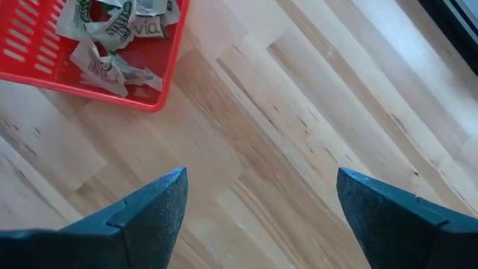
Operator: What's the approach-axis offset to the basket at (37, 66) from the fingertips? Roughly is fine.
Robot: 9 centimetres
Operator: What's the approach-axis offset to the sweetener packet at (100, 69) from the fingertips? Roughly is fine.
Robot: 11 centimetres
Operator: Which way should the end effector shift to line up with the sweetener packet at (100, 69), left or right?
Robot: Left
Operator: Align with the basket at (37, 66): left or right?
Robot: Left
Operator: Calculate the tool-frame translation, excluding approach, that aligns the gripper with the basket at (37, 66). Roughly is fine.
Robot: Left: 17 centimetres and up: 4 centimetres
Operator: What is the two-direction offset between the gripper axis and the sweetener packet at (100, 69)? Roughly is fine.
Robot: Left: 13 centimetres and up: 4 centimetres
